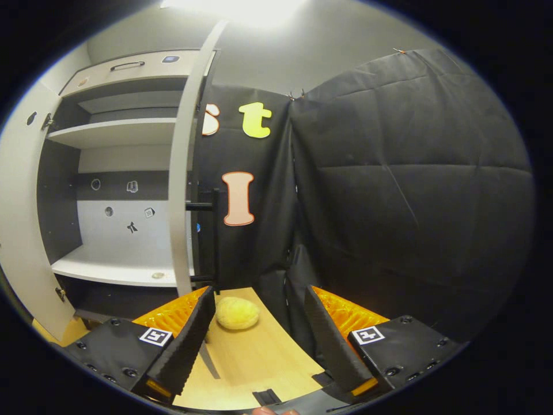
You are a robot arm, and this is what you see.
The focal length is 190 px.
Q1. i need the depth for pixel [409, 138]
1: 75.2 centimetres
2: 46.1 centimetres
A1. 2: 46.1 centimetres

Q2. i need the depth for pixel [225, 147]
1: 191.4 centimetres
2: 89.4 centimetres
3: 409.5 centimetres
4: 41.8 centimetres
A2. 2: 89.4 centimetres

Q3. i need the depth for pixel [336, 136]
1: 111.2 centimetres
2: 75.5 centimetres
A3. 2: 75.5 centimetres

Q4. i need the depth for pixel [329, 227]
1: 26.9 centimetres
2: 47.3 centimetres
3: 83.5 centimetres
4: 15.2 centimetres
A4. 3: 83.5 centimetres

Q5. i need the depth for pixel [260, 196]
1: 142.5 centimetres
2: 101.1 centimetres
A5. 2: 101.1 centimetres

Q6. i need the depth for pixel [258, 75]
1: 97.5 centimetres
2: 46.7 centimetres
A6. 1: 97.5 centimetres

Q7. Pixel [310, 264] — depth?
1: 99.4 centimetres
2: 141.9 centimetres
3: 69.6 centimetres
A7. 1: 99.4 centimetres

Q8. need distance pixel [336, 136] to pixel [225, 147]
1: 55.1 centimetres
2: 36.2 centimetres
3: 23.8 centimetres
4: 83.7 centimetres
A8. 1: 55.1 centimetres

